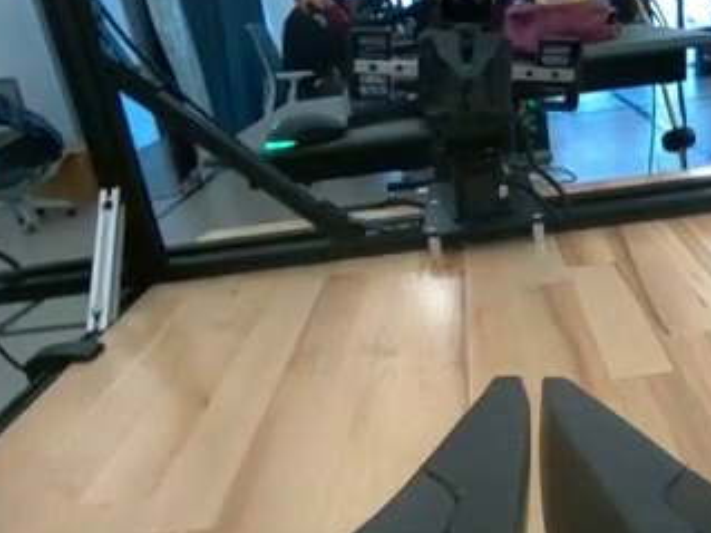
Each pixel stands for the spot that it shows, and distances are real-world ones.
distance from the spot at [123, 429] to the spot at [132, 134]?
~345 mm
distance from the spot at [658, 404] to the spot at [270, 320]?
~348 mm
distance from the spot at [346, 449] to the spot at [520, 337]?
~165 mm
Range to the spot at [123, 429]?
I'd say 514 mm.
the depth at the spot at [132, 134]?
Approximately 756 mm.
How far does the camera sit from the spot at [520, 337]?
Depth: 524 mm.
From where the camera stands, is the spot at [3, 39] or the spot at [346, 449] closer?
That's the spot at [346, 449].
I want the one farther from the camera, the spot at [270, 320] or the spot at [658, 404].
That's the spot at [270, 320].
